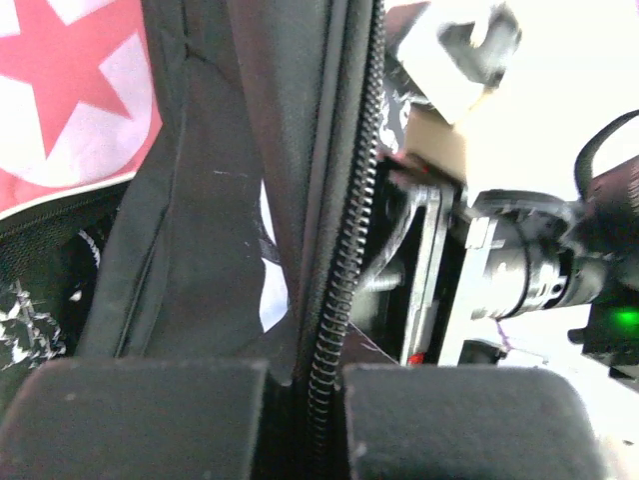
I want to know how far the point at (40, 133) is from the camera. 16.8 centimeters
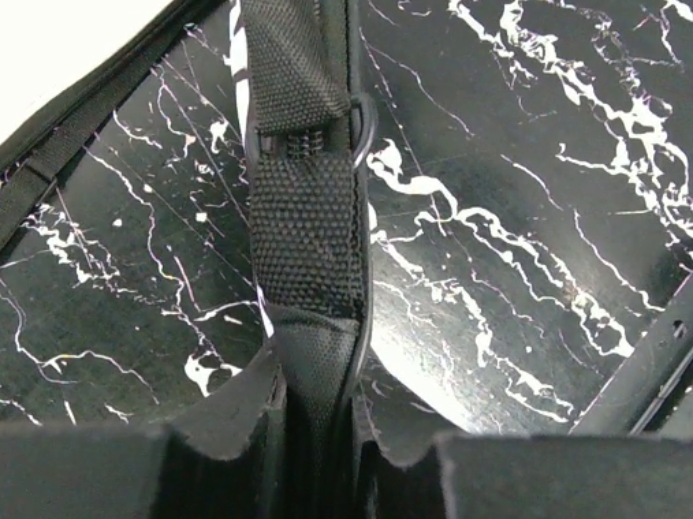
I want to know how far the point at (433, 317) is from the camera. 33.2 centimeters
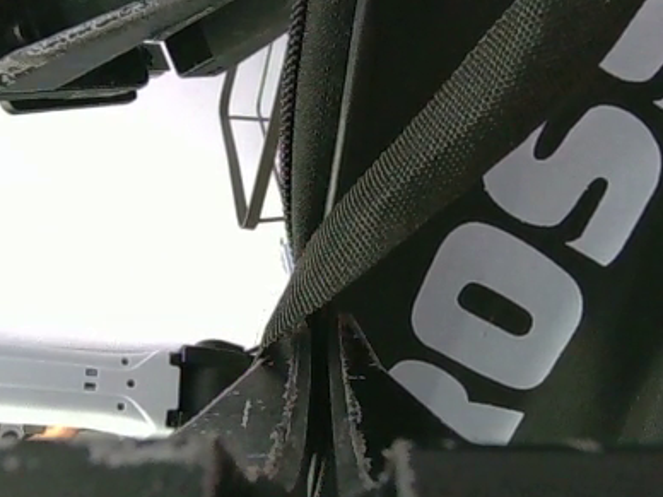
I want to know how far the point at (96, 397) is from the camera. 50.0 centimeters
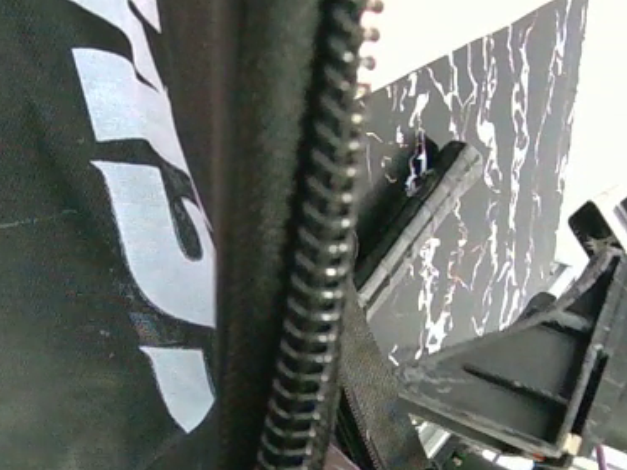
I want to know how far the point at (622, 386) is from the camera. 30.2 centimeters
